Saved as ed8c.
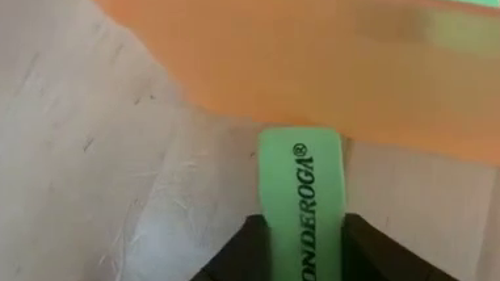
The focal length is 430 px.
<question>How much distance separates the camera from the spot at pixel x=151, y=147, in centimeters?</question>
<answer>11.4</answer>
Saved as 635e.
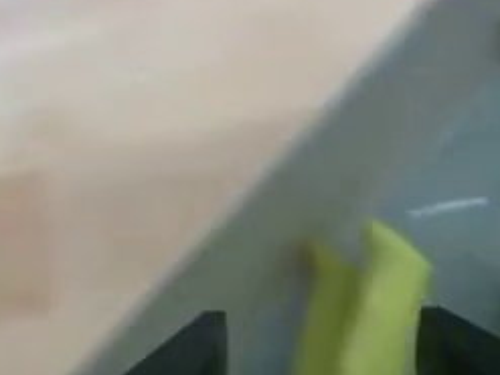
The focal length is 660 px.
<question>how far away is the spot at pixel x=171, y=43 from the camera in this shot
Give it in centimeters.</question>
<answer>19.9</answer>
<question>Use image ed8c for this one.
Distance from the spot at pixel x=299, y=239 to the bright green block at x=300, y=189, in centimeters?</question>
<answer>1.2</answer>
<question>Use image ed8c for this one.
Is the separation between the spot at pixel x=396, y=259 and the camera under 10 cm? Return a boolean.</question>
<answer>true</answer>
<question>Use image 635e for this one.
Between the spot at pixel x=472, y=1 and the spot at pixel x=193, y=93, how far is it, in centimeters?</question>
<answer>7.9</answer>
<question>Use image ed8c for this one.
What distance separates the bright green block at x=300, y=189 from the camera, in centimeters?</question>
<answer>10.0</answer>
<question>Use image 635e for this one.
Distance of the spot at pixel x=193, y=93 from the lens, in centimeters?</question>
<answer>19.4</answer>
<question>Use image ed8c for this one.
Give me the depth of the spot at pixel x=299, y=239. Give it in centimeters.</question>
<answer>9.6</answer>
